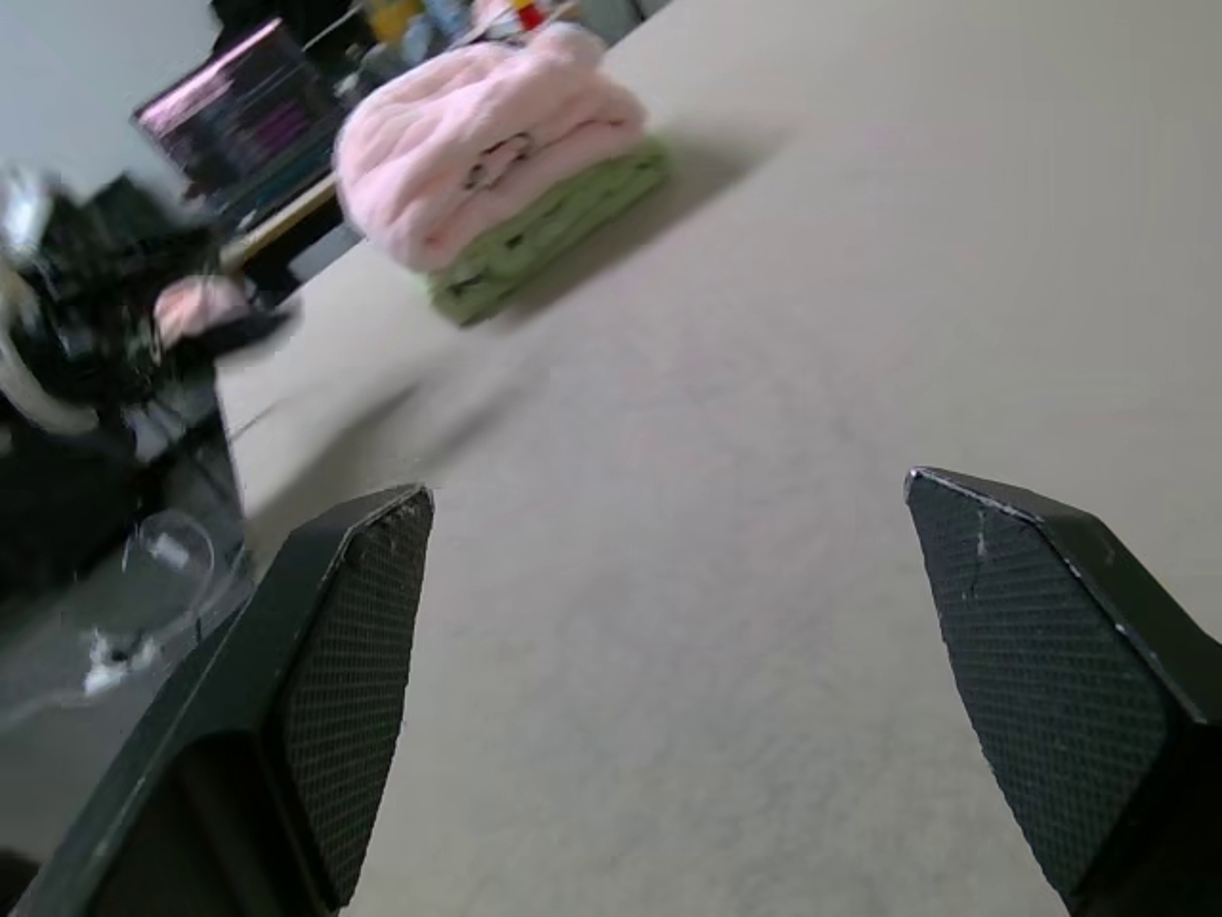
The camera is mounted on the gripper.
[request] Find the true width of the towel at pixel (506, 256). (Unit: m)
[reply] ~0.031 m
[request] what is distance between the pink terry cloth at pixel (461, 142) and the towel at pixel (506, 256)
(Unit: m)
[reply] ~0.069 m
[request] The towel at pixel (506, 256): how long in m?
[reply] ~0.159 m
